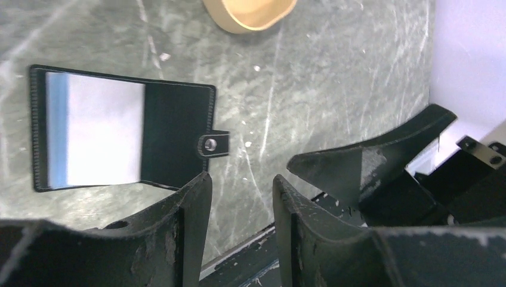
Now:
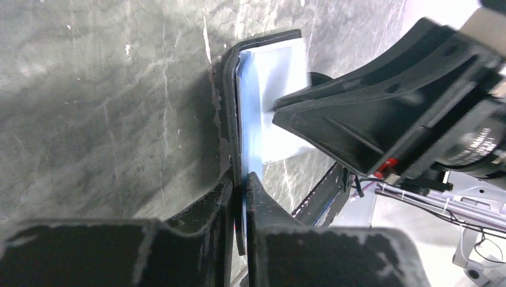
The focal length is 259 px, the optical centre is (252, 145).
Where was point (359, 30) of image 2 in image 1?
[344, 73]
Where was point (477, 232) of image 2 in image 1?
out of view
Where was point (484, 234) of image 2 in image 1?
out of view
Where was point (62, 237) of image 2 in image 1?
on the gripper
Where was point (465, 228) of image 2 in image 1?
out of view
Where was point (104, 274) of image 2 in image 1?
on the gripper
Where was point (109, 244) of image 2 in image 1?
on the gripper
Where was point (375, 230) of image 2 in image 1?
on the gripper
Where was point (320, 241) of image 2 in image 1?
on the gripper
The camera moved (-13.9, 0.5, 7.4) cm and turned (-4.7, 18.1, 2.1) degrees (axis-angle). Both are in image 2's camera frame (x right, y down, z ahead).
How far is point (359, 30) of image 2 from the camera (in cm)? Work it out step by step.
Same point in image 1: (344, 73)
Lens distortion: small
Corrected for the turn = (344, 73) rotated by (4.7, -18.1, -2.1) degrees = (257, 52)
Shift in x = 257 − 359 = -102 px
Pixels from centre = 257 − 252 = 5 px
Depth = (focal length × move right − pixels from centre × move ahead) / shift = (259 × (-13.9) − 5 × 7.4) / (-102) = (-3600.1 − 37) / (-102) = -3637.1 / (-102) = 35.7 cm
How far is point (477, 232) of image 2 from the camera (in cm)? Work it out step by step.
Same point in image 1: out of view, so can't triangulate
Estimated depth ≈ 72.2 cm
